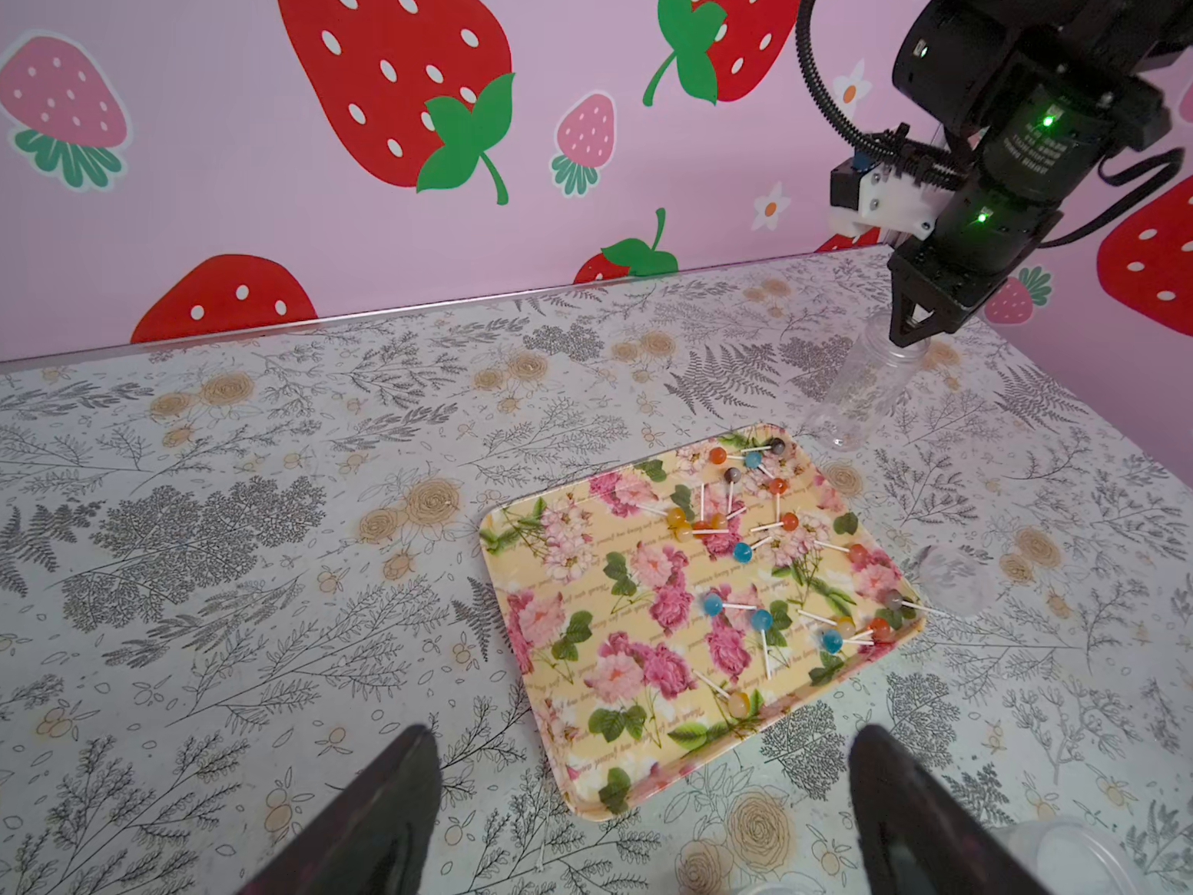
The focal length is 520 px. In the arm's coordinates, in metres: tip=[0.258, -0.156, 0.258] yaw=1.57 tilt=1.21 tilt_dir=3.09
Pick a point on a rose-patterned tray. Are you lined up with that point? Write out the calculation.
Rose-patterned tray: pixel (603, 582)
Spot straight below the gripper: (588, 882)
Offset right in the image ≈ -0.003 m
Offset up in the image ≈ 0.164 m
Image right, in the arm's axes = (cos(yaw), sin(yaw)) = (cos(1.57), sin(1.57)) = (0.001, 1.000)
Image up, in the arm's axes = (-sin(yaw), cos(yaw)) = (-1.000, 0.001)
Move = offset right × image right + offset up × image up = -0.003 × (0.001, 1.000) + 0.164 × (-1.000, 0.001) = (-0.164, -0.003) m
Target = tip + move = (0.258, -0.156) + (-0.164, -0.003) = (0.094, -0.159) m
Length of the move = √((-0.164)² + (-0.003)²) = 0.164 m
Lined up (within 0.02 m)? 0.164 ≥ 0.02, so no
